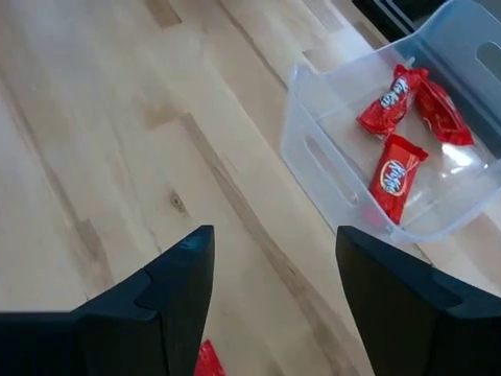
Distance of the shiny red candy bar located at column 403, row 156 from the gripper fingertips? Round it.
approximately 0.21 metres
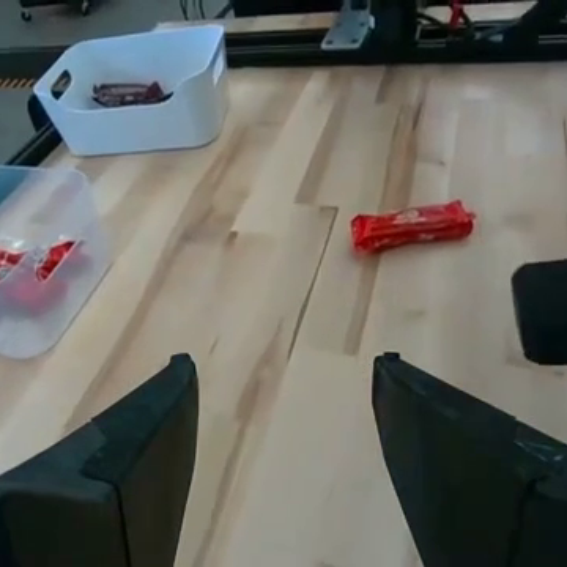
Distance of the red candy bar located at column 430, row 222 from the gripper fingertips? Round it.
approximately 0.32 metres
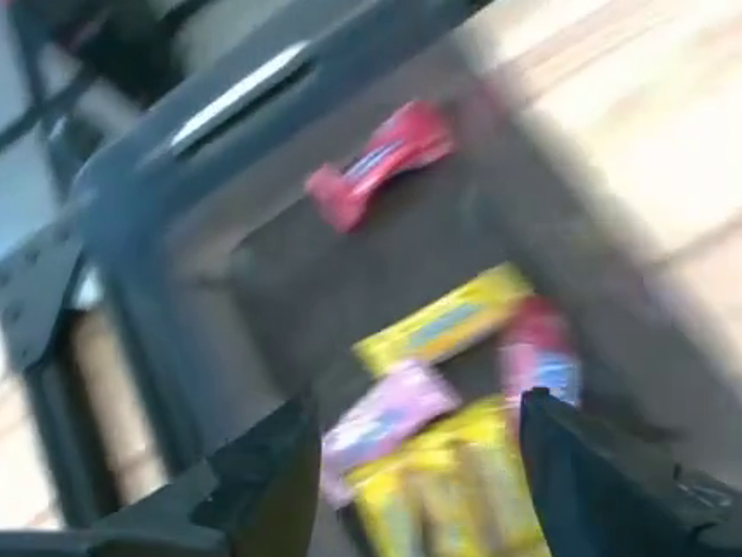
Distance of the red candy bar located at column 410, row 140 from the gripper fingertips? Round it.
approximately 0.14 metres
